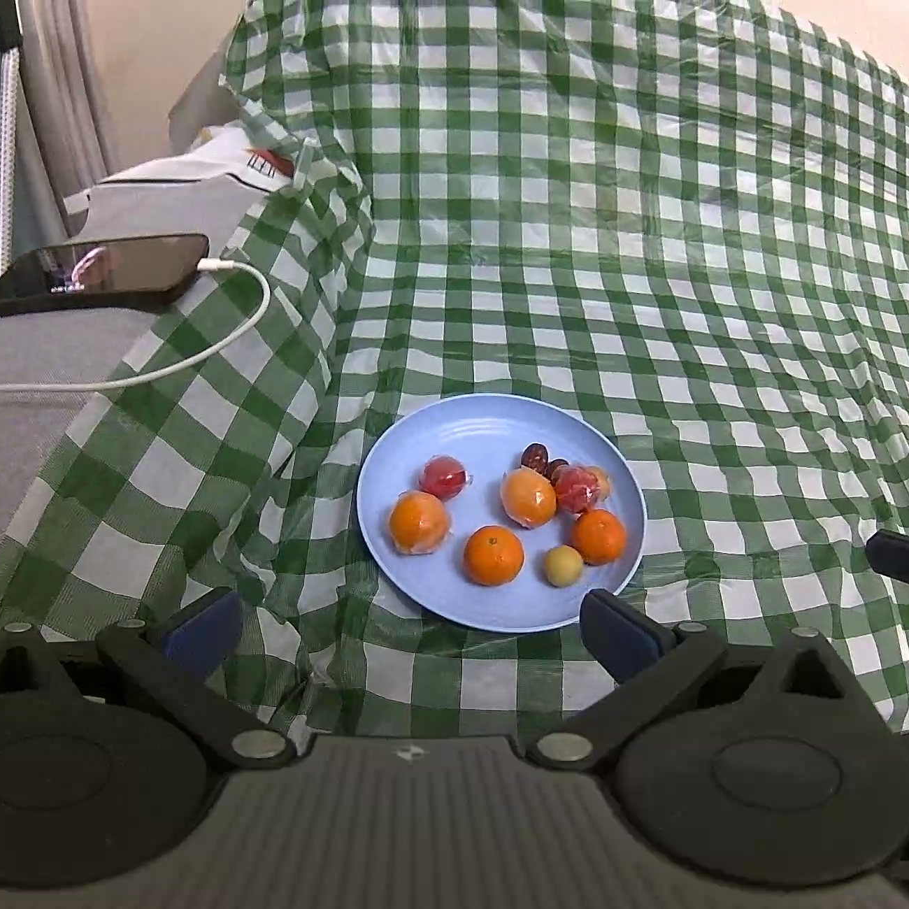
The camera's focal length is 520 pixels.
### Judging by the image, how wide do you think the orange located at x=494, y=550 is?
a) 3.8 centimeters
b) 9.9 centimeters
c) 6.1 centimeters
a

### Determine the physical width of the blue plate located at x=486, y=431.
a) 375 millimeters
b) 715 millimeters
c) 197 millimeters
c

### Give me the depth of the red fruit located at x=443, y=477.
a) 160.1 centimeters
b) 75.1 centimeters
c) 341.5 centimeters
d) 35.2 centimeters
d

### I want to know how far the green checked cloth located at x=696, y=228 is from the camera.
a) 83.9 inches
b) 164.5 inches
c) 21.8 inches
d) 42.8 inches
c

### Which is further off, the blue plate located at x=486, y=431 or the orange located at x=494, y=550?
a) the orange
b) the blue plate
b

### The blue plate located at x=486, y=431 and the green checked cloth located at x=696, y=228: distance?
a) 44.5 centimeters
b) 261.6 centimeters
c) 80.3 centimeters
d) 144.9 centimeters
a

